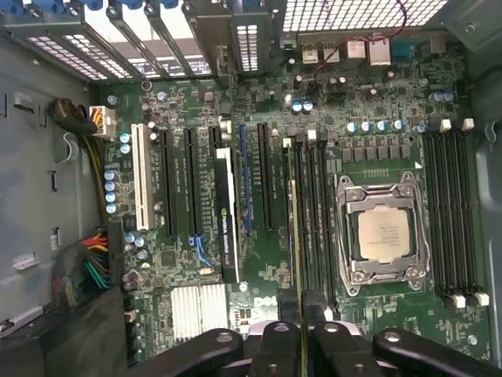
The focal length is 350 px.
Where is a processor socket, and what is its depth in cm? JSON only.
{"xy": [382, 246], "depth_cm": 29.1}
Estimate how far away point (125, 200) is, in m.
0.288
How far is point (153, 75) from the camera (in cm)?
28.2
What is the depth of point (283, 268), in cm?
29.5
